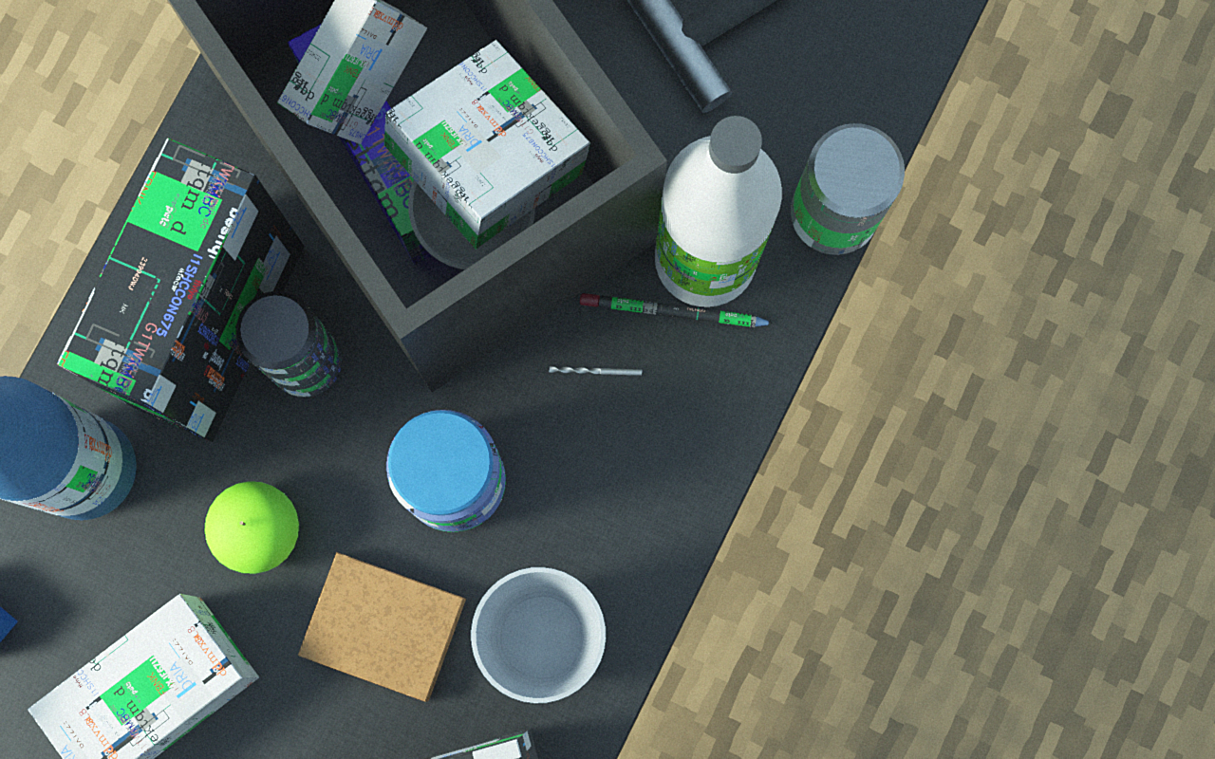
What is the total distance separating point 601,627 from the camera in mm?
1235

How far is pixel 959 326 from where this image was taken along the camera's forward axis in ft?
7.239

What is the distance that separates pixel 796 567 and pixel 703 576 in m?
0.851

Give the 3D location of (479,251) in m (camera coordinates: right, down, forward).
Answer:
(-0.088, -0.088, 1.266)

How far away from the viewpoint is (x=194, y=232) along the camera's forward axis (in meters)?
1.161

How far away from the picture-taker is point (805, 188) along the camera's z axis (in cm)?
127.4

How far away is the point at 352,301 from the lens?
1357mm

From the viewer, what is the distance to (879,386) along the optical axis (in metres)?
2.194

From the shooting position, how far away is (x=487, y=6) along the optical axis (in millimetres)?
1310

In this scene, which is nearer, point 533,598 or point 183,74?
point 533,598

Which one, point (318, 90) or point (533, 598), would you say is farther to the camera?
point (533, 598)

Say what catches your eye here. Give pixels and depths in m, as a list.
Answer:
- cup [538,635]: 1.315 m
- bottle [717,214]: 1.144 m

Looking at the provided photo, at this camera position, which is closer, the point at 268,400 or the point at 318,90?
the point at 318,90

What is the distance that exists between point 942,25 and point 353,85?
45.8 cm

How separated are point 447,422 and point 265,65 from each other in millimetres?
345

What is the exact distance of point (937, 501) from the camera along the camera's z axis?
2173 mm

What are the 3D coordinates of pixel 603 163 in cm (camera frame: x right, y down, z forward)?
(-0.3, -15.0, 127.8)

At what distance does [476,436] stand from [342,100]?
24.4 cm
